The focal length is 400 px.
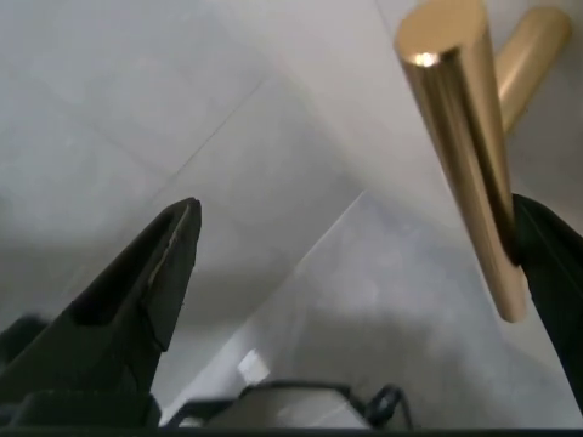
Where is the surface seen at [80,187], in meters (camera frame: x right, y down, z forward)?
(-0.291, -0.043, 0.571)

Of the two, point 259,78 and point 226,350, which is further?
point 226,350

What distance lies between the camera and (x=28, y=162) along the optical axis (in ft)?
1.710

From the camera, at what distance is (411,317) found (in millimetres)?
738

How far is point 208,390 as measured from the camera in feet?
3.188

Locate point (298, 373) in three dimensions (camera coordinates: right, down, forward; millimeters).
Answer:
(17, 340, 868)

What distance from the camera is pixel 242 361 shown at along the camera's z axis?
968mm

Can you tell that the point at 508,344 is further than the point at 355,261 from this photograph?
No

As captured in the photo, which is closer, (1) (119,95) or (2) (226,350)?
(1) (119,95)

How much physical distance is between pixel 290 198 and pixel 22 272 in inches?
17.41

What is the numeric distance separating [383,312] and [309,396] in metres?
0.259

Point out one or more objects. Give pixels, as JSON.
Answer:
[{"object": "brass door handle", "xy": [463, 158]}]

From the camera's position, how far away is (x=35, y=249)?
59.7cm

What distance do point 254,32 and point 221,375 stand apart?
779 millimetres

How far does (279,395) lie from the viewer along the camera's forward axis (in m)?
0.606

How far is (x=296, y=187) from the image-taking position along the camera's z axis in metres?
0.763

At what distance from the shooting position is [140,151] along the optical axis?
57.8 centimetres

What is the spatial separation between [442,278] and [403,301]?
0.088 m
